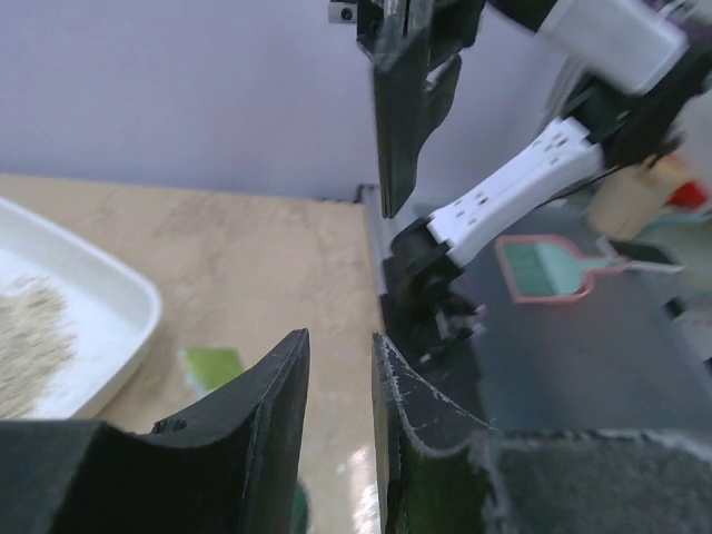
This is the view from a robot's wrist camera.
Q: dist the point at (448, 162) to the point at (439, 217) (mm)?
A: I'd say 306 mm.
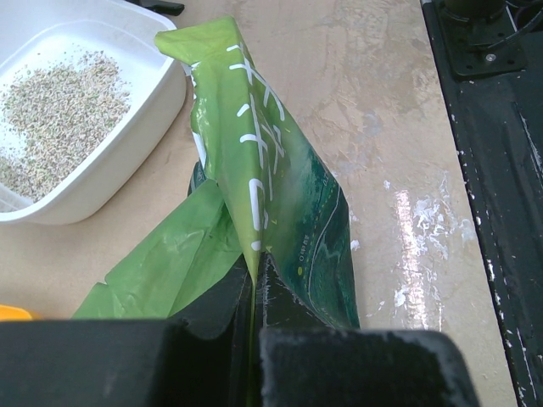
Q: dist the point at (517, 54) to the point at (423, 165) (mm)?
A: I'd say 160 mm.
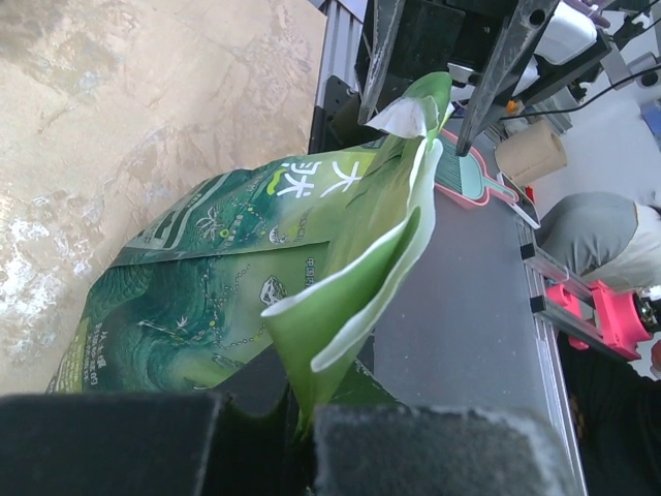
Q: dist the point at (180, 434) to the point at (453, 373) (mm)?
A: I'd say 527 mm.
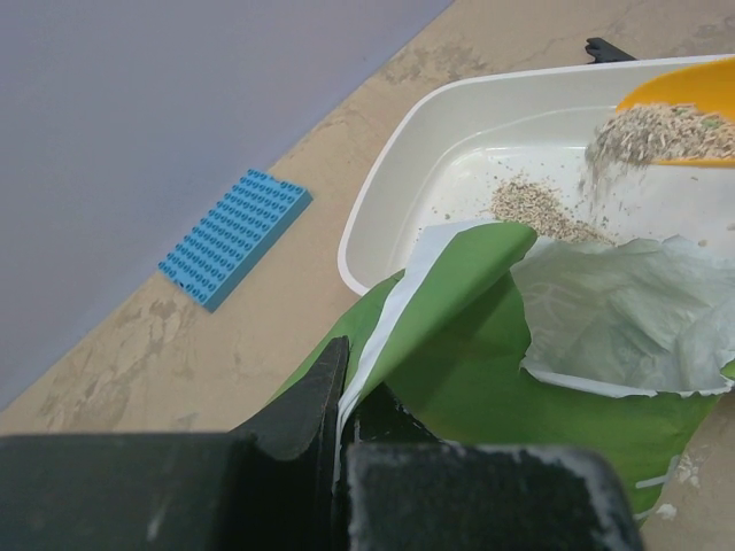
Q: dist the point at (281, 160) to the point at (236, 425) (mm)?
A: I'd say 391 mm.
